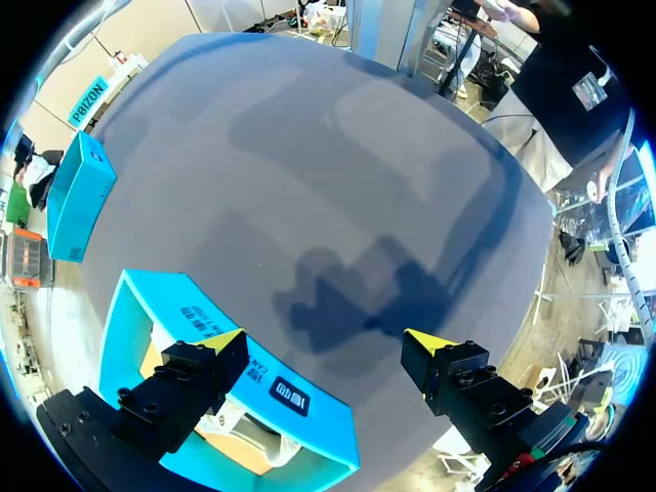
Query: For this image, determine the depth of pixel column 194, row 195. (Unit: millimetres)
Result: 341
Query: How much distance separates the camera from pixel column 286, row 109? (Unit: millimetres)
Result: 361
Query: Along the viewing direction, how far away is pixel column 419, row 298? (Unit: millimetres)
Result: 311
Query: Could you estimate how far pixel column 295, row 316 is from the camera? (Unit: millimetres)
Result: 312
Query: Which of these two is further from the camera: pixel column 305, row 97, pixel column 499, row 303?
Result: pixel column 305, row 97
Query: What's the 3D distance pixel column 244, row 177 to pixel column 286, row 109? (Unit: millimetres)
Result: 169
